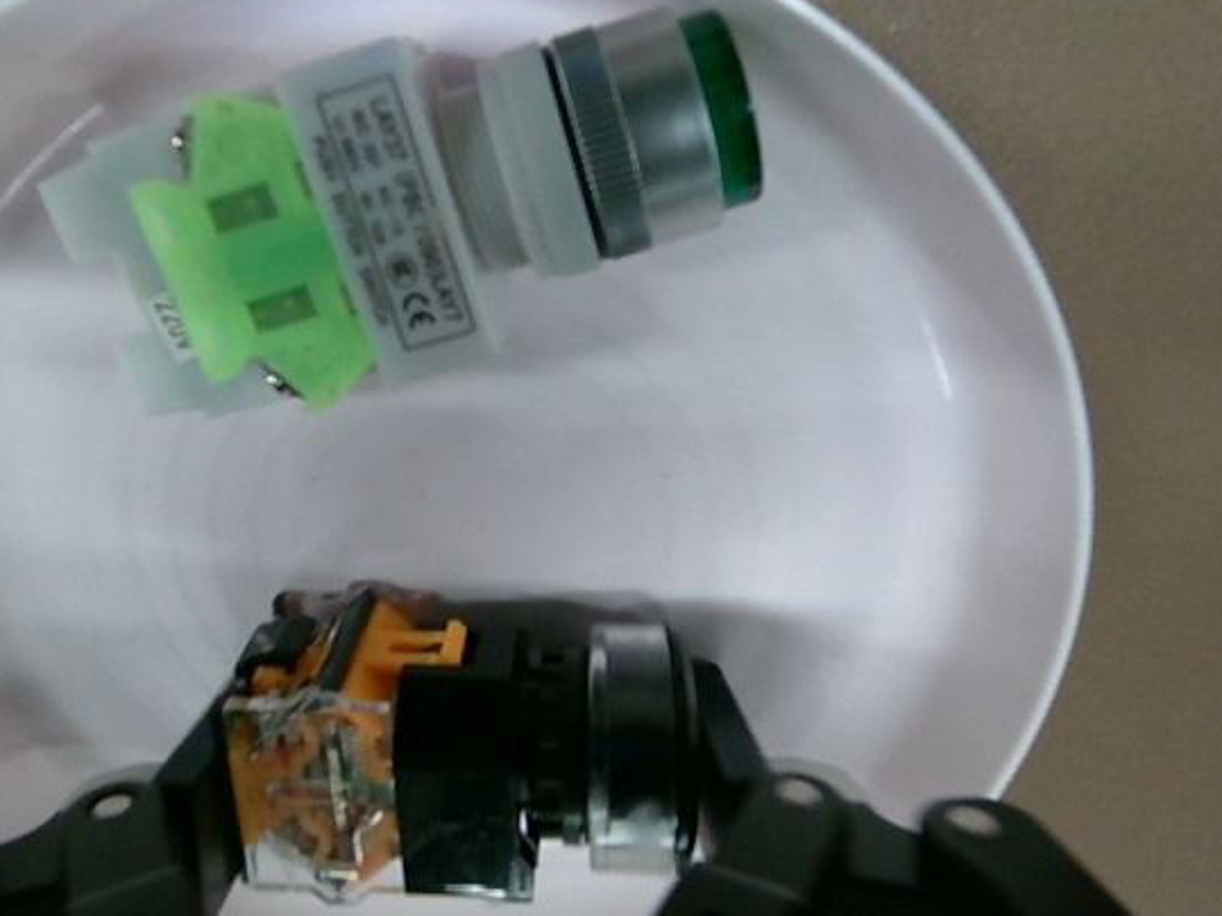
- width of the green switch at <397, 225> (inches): 1.4
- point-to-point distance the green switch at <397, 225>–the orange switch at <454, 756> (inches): 2.9
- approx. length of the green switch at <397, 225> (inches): 3.0
